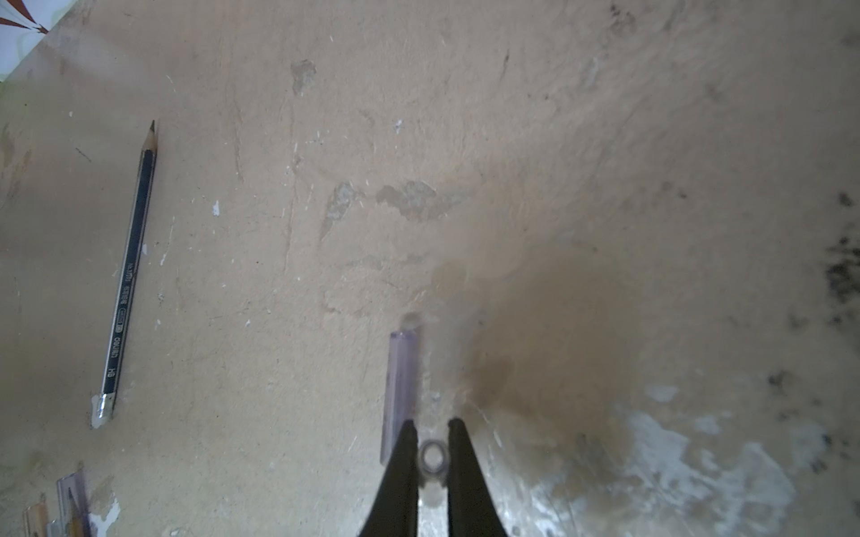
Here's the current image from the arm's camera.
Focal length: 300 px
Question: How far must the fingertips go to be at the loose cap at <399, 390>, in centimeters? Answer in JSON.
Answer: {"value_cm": 3.0}

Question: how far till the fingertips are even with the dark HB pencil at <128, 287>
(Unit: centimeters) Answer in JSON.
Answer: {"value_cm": 10.8}

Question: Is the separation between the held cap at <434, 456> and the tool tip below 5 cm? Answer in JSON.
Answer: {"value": true}

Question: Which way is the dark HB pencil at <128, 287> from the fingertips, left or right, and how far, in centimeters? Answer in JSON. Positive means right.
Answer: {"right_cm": -20.0}

